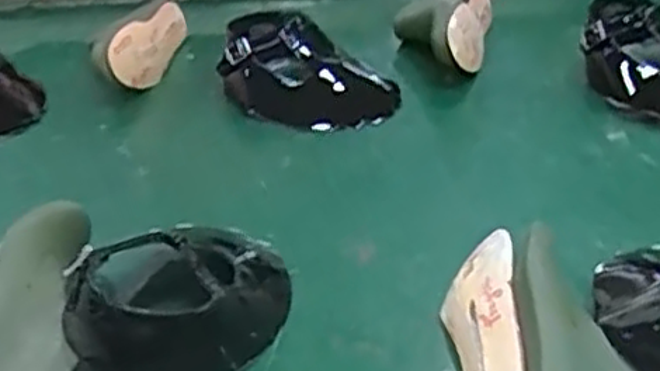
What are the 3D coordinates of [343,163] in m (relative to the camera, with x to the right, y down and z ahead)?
(0.011, -0.018, 0.745)

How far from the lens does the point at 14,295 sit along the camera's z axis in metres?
0.54

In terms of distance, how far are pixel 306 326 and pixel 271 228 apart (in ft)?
0.40

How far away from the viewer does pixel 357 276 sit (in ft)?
2.00

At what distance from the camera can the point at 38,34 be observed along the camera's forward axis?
115.3 centimetres

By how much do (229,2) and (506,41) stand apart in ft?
1.11

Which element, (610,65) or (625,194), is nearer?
(625,194)

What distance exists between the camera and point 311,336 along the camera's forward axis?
0.56 metres

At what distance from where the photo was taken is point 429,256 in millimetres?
613

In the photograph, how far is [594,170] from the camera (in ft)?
2.26

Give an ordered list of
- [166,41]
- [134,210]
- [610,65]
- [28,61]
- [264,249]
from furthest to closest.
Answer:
[28,61] → [166,41] → [610,65] → [134,210] → [264,249]

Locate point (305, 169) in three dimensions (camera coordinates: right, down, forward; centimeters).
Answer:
(-2.0, -1.3, 74.7)

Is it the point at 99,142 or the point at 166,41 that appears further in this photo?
the point at 166,41

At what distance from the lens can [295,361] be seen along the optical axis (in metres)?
0.54

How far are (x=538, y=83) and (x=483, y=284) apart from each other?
1.080 feet

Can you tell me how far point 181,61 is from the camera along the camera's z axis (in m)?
0.95

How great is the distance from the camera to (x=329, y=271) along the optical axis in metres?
0.62

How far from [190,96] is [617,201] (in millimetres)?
433

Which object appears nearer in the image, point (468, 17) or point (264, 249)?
point (264, 249)

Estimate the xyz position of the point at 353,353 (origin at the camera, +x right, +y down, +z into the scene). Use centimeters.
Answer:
(1.4, 10.1, 54.5)

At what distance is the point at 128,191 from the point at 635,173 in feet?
1.31

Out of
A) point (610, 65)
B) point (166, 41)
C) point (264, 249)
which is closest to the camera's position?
point (264, 249)

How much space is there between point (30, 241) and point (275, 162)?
0.24 m
